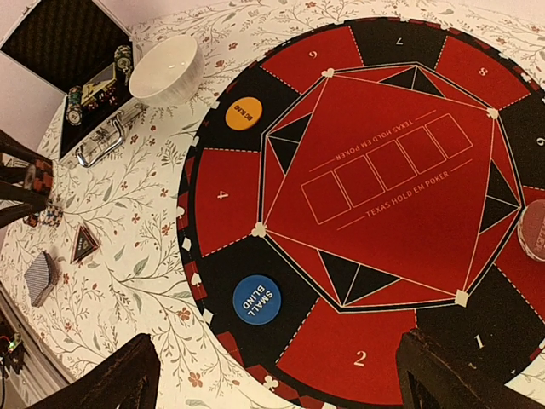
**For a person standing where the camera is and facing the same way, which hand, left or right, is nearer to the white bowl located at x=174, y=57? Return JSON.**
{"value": "left"}

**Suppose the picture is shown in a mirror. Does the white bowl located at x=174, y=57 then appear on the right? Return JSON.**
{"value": "yes"}

